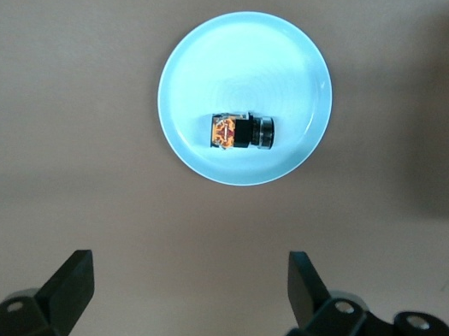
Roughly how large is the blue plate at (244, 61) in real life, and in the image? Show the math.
True size ≈ 18.6 cm
Edges: (245, 12), (245, 185)
Size in the image = 185 - 12 = 173 px
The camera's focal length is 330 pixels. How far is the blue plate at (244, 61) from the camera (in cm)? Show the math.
Distance = focal length × true size / size in the image = 330 × 18.6 / 173 = 35.5 cm
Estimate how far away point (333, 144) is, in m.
0.386
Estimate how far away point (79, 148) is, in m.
0.384
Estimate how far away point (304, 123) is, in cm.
37.1
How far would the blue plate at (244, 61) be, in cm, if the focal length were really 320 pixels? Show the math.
Distance = focal length × true size / size in the image = 320 × 18.6 / 173 = 34.4 cm
